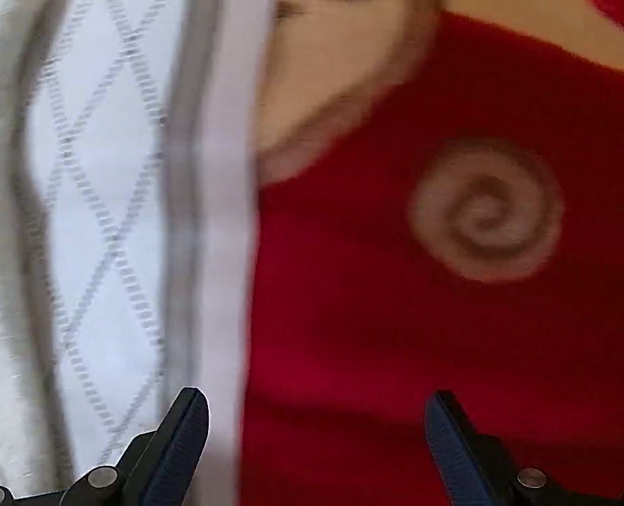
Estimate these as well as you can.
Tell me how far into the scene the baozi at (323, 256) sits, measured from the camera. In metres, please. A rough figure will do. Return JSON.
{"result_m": null}
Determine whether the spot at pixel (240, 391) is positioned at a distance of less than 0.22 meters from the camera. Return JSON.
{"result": true}
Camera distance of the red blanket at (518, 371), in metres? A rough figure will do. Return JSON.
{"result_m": 0.12}
